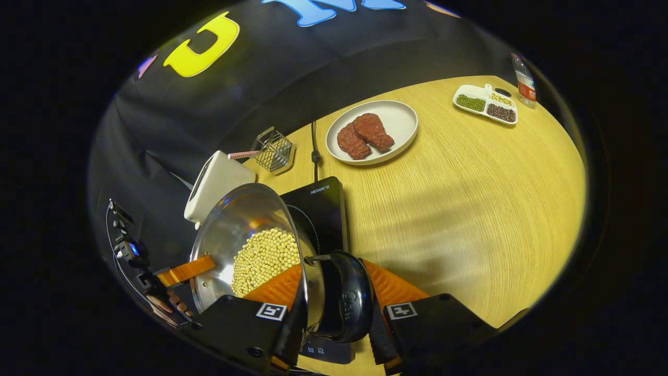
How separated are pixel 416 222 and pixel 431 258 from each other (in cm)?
6.4

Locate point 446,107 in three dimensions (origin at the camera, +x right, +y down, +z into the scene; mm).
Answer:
(261, -226, 280)

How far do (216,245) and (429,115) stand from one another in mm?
527

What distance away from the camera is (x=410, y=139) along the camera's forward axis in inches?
10.25

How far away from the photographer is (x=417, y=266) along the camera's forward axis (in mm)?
180

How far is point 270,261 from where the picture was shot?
191mm

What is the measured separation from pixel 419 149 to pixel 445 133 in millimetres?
72

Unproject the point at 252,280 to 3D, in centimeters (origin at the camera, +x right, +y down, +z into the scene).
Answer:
(-11.9, 14.3, 18.7)

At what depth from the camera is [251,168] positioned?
564 mm

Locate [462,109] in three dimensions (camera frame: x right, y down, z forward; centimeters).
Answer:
(28.8, -21.2, 25.3)

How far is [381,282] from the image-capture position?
0.094 meters

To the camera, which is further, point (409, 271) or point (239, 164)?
point (239, 164)

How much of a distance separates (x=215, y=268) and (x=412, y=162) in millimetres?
407

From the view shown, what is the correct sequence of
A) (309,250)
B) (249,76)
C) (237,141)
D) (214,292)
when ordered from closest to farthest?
(309,250) < (214,292) < (249,76) < (237,141)

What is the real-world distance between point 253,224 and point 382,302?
22.3 centimetres

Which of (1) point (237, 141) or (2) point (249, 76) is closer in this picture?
(2) point (249, 76)

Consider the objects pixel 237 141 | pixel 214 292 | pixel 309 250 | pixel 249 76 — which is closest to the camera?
pixel 309 250

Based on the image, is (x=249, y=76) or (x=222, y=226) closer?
(x=222, y=226)

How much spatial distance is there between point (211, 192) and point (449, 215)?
502 millimetres

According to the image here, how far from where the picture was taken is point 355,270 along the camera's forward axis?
0.303 ft

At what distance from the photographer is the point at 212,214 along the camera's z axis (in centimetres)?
22.6

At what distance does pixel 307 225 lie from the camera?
0.763ft

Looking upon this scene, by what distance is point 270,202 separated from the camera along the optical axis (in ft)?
0.663
